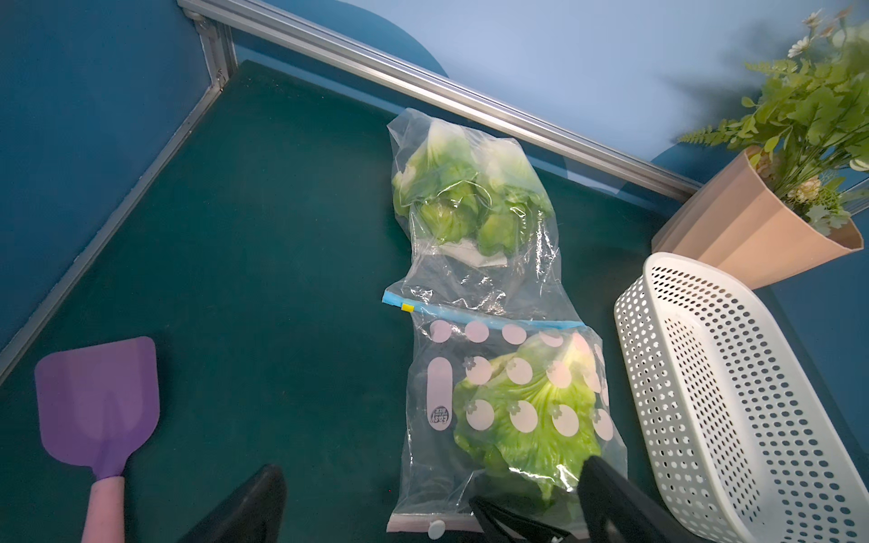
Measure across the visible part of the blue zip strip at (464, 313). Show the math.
Real size ≈ 21.4 cm
Edge pixels: (382, 301), (566, 329)
Size in pixels = √((566 − 382)² + (329 − 301)²) = 186 px
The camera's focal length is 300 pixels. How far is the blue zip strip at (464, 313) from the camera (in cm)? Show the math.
Depth = focal length × real size / size in pixels = 300 × 21.4 / 186 = 34.5 cm
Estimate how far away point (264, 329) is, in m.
0.305
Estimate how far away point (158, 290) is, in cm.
29.3
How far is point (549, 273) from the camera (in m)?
0.383
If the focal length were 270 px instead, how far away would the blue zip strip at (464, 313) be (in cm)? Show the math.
Depth = focal length × real size / size in pixels = 270 × 21.4 / 186 = 31.1 cm
